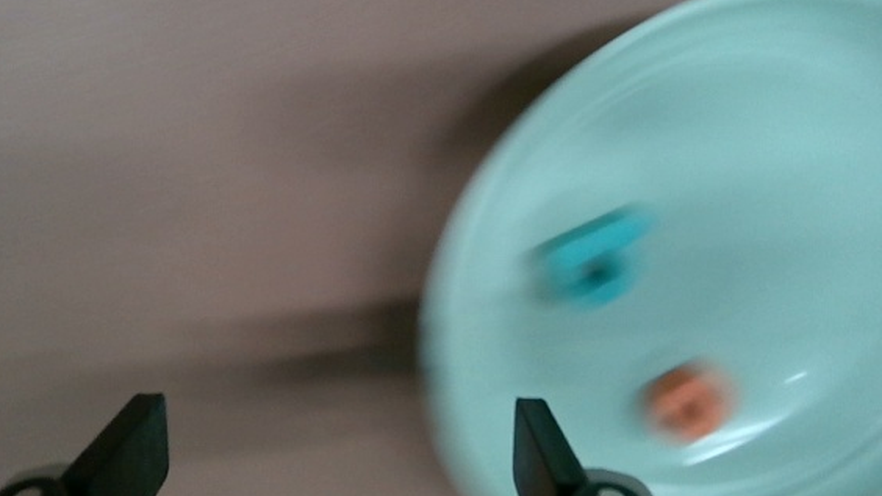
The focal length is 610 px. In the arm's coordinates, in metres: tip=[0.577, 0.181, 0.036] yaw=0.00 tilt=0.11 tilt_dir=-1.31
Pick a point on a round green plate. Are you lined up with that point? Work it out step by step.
Round green plate: pixel (803, 96)
Where the gripper would land: (348, 343)
Offset right in the picture ≈ 0.140 m
Offset up in the picture ≈ 0.080 m
Picture right, in the arm's axes = (cos(yaw), sin(yaw)) = (cos(0.00), sin(0.00)) = (1.000, 0.000)
Picture up, in the arm's axes = (-sin(yaw), cos(yaw)) = (0.000, 1.000)
Move = offset right * picture right + offset up * picture up = 0.140 * (1.000, 0.000) + 0.080 * (0.000, 1.000) = (0.140, 0.080) m
Target = tip + move = (0.577, 0.181) + (0.140, 0.080) = (0.717, 0.261) m
Length of the move = sqrt(0.140^2 + 0.080^2) = 0.161 m
Lined up (within 0.02 m)? 0.161 >= 0.02, so no
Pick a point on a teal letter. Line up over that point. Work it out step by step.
Teal letter: pixel (591, 257)
Where the gripper would land: (348, 343)
Offset right in the picture ≈ 0.077 m
Offset up in the picture ≈ 0.031 m
Picture right, in the arm's axes = (cos(yaw), sin(yaw)) = (cos(0.00), sin(0.00)) = (1.000, 0.000)
Picture up, in the arm's axes = (-sin(yaw), cos(yaw)) = (0.000, 1.000)
Move = offset right * picture right + offset up * picture up = 0.077 * (1.000, 0.000) + 0.031 * (0.000, 1.000) = (0.077, 0.031) m
Target = tip + move = (0.577, 0.181) + (0.077, 0.031) = (0.654, 0.212) m
Length of the move = sqrt(0.077^2 + 0.031^2) = 0.083 m
Lined up before the move (within 0.02 m)? 0.083 >= 0.02, so no
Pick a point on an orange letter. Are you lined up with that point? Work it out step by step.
Orange letter: pixel (687, 398)
Where the gripper would land: (348, 343)
Offset right in the picture ≈ 0.114 m
Offset up in the picture ≈ -0.021 m
Picture right, in the arm's axes = (cos(yaw), sin(yaw)) = (cos(0.00), sin(0.00)) = (1.000, 0.000)
Picture up, in the arm's axes = (-sin(yaw), cos(yaw)) = (0.000, 1.000)
Move = offset right * picture right + offset up * picture up = 0.114 * (1.000, 0.000) + (-0.021) * (0.000, 1.000) = (0.114, -0.021) m
Target = tip + move = (0.577, 0.181) + (0.114, -0.021) = (0.691, 0.160) m
Length of the move = sqrt(0.114^2 + (-0.021)^2) = 0.116 m
Lined up (within 0.02 m)? 0.116 >= 0.02, so no
